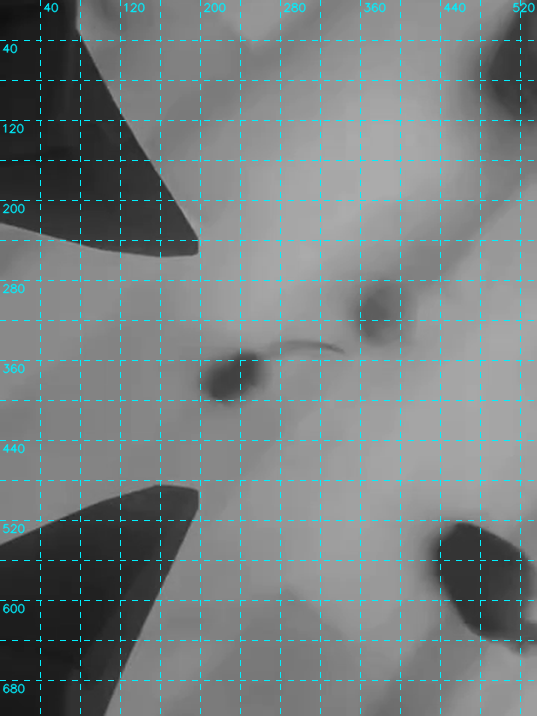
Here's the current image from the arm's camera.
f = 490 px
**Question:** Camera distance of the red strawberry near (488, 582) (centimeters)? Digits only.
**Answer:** 20.0

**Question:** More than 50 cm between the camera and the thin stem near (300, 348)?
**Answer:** No.

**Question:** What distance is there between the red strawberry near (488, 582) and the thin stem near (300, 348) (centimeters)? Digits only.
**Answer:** 12.3

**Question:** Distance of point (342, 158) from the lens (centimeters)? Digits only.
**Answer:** 22.4

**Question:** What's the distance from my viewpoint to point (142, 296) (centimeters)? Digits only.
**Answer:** 21.0

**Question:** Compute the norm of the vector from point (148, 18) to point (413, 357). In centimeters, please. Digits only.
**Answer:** 19.9

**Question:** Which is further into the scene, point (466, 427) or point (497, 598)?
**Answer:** point (466, 427)

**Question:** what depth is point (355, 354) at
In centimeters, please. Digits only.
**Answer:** 22.3

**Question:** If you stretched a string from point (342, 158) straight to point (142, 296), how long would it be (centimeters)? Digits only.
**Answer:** 11.3

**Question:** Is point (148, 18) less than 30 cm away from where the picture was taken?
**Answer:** Yes.

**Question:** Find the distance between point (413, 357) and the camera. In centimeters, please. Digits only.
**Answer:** 22.7

